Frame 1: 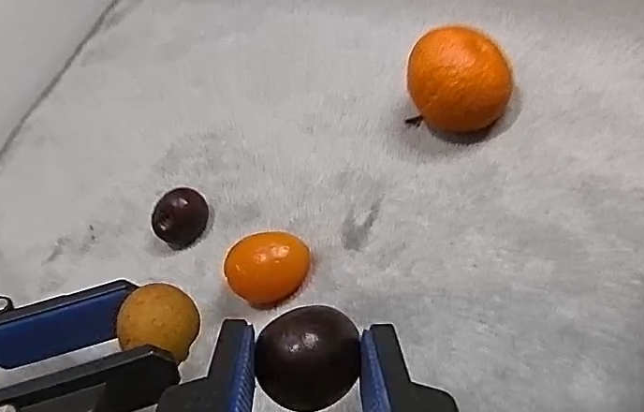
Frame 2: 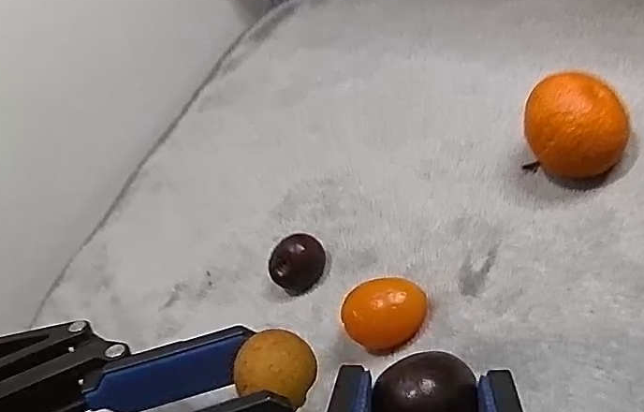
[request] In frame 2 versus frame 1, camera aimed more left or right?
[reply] left
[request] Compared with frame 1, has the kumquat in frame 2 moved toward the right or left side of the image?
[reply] right
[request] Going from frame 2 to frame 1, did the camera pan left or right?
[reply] right
